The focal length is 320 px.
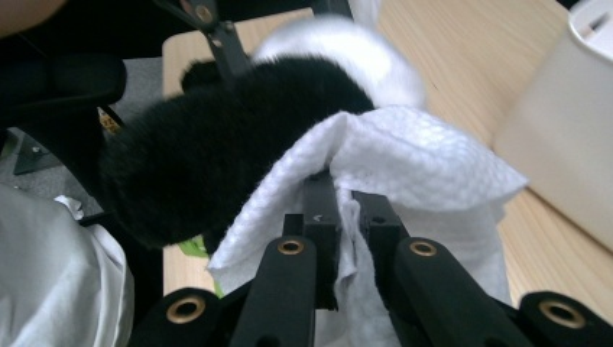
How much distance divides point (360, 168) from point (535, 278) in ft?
0.845

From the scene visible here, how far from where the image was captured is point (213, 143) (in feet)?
0.425

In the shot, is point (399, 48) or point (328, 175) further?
point (399, 48)

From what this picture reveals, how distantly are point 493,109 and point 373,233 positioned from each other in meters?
0.369

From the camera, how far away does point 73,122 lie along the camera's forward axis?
15.93 inches

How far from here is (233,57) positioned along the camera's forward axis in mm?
136

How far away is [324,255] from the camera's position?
0.257 ft

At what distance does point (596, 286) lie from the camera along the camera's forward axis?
0.859ft

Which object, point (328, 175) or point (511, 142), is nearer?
point (328, 175)

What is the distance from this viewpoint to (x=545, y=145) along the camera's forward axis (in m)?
0.268

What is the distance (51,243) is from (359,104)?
37.5 centimetres

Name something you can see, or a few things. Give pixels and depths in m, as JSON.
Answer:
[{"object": "white wipe", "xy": [404, 166], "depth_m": 0.100}]

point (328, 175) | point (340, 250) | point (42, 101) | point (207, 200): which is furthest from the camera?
point (42, 101)

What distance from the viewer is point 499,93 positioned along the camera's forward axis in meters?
0.386

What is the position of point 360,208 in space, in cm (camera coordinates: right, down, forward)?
(1.6, 1.0, 9.0)

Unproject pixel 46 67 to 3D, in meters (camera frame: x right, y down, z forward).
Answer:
(-0.320, -0.131, 0.385)

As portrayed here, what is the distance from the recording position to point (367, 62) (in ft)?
0.472

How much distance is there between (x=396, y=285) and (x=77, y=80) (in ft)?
1.466
